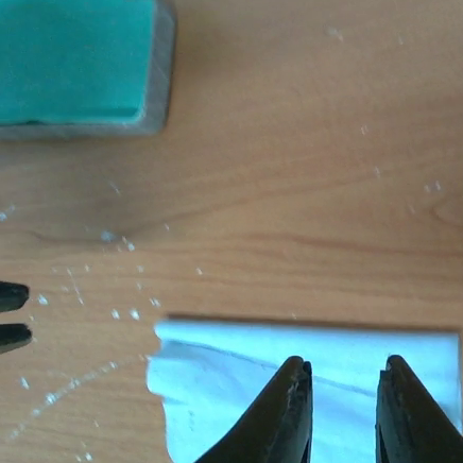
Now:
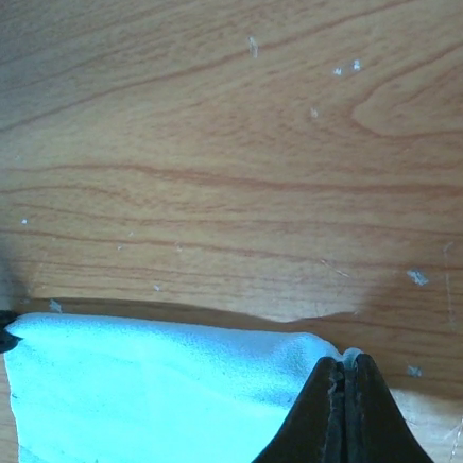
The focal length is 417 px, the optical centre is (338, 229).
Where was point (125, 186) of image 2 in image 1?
[281, 249]
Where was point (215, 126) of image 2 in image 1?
[348, 215]
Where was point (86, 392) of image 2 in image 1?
[227, 396]
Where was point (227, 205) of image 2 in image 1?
[352, 263]
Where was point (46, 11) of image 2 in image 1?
[244, 145]
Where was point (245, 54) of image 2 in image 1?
[372, 176]
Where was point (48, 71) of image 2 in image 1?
[238, 178]
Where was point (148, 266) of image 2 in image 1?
[290, 302]
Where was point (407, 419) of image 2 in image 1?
out of view
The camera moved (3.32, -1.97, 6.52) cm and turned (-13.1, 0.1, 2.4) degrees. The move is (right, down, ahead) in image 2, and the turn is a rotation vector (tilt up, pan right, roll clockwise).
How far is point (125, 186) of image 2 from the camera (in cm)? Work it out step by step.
In image 1: (281, 249)
Lens distortion: small
With the camera's turn undone = (281, 249) rotated by (13.1, -0.1, -2.4) degrees = (278, 155)
Shift in x = 278 - 125 = 153 px
Pixels from centre = 278 - 338 = -60 px
Depth = (focal length * move right - pixels from centre * move ahead) / shift = (417 * 3.32 - (-60) * 6.52) / 153 = (1384.44 - (-391.2)) / 153 = 1775.64 / 153 = 11.6 cm
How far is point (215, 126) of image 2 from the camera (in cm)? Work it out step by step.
In image 1: (348, 215)
Lens distortion: small
With the camera's turn undone = (348, 215) rotated by (13.1, -0.1, -2.4) degrees = (345, 117)
Shift in x = 345 - 215 = 130 px
Pixels from centre = 345 - 338 = 7 px
Depth = (focal length * move right - pixels from centre * move ahead) / shift = (417 * 3.32 - 7 * 6.52) / 130 = (1384.44 - 45.64) / 130 = 1338.8 / 130 = 10.3 cm
